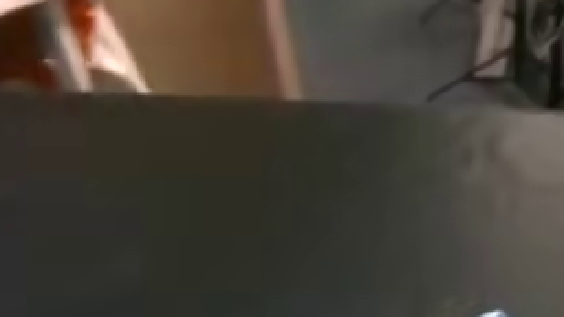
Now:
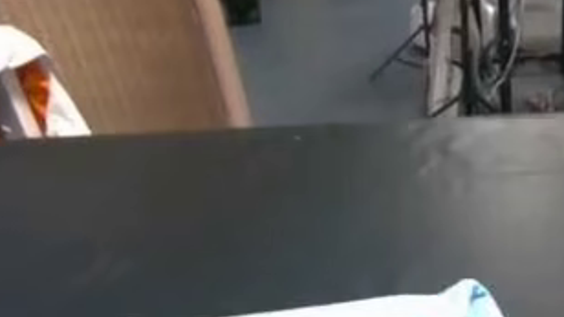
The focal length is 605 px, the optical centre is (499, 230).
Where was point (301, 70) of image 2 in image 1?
[351, 5]
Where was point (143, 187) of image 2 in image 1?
[171, 163]
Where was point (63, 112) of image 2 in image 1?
[108, 45]
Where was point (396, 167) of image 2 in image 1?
[437, 165]
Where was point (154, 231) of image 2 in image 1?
[177, 219]
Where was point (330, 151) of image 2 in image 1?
[369, 137]
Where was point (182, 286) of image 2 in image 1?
[199, 292]
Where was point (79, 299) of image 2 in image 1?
[93, 296]
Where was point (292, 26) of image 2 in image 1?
out of view
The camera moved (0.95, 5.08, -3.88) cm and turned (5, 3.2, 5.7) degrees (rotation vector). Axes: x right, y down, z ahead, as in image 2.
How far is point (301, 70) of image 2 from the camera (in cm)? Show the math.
Match in image 1: (351, 5)
Lens distortion: small
With the camera's turn undone = (351, 5) rotated by (-5, -3.2, -5.7) degrees = (300, 77)
Disparity in y = 77 - 70 = 7 px, too small to triangulate
Depth by eye ≈ 361.2 cm
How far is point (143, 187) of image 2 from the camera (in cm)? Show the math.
Match in image 1: (171, 163)
Lens distortion: small
With the camera's turn undone = (171, 163) rotated by (-5, -3.2, -5.7) degrees = (125, 250)
Disparity in y = 250 - 187 = 63 px
Pixels from centre = 250 - 230 = 20 px
Depth = (focal length * move down - pixels from centre * move ahead) / disparity = (605 * 5.08 - 20 * (-3.88)) / 63 = (3073.4 - (-77.6)) / 63 = 3151 / 63 = 50.0 cm
